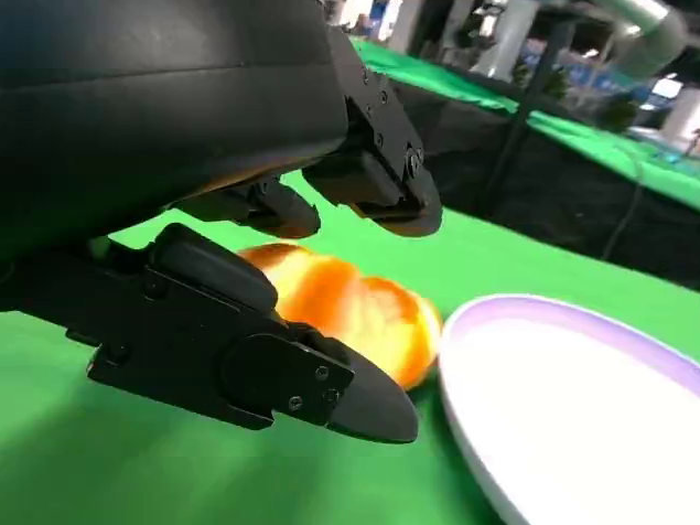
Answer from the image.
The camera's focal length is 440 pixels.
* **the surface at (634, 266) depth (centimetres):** 76
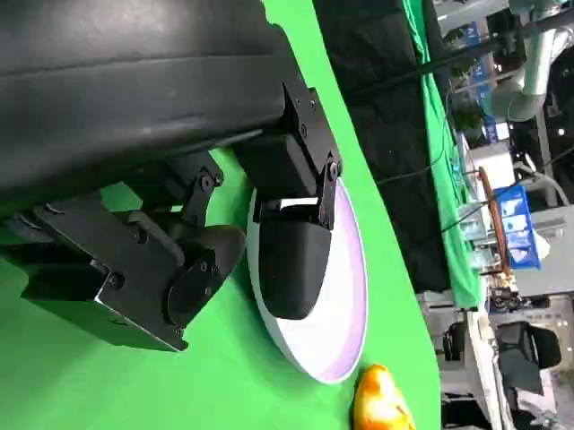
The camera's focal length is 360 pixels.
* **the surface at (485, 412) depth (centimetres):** 117
